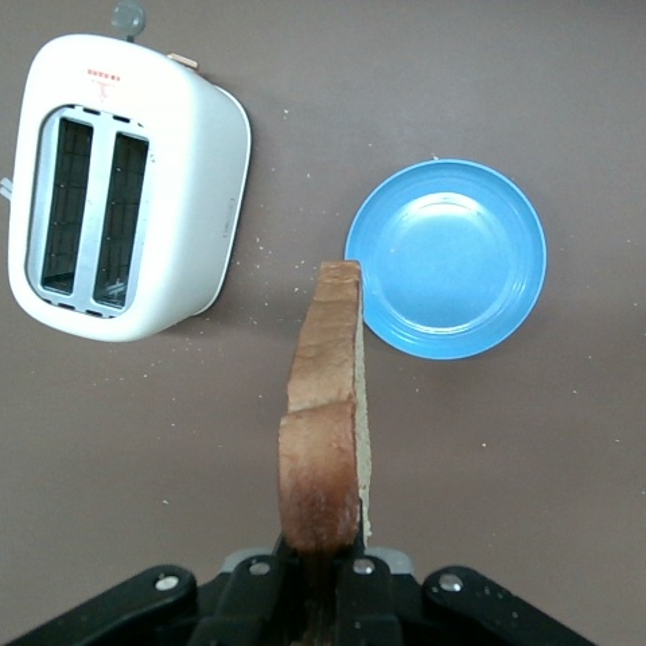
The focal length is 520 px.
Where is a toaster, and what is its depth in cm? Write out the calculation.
Location: (125, 189)
Endpoints: (87, 336), (156, 52)
Apparent span = sqrt((156 - 87)^2 + (336 - 52)^2) = 292 px
Physical span ≈ 21.5 cm
Depth = focal length * physical span / apparent span = 520 * 21.5 / 292 = 38.3 cm
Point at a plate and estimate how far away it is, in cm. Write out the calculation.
Location: (448, 238)
Endpoints: (419, 163), (477, 352)
Apparent span = sqrt((477 - 419)^2 + (352 - 163)^2) = 198 px
Physical span ≈ 19.7 cm
Depth = focal length * physical span / apparent span = 520 * 19.7 / 198 = 51.7 cm
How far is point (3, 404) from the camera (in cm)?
59.8
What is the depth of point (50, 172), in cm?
38.2
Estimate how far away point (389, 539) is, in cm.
61.6
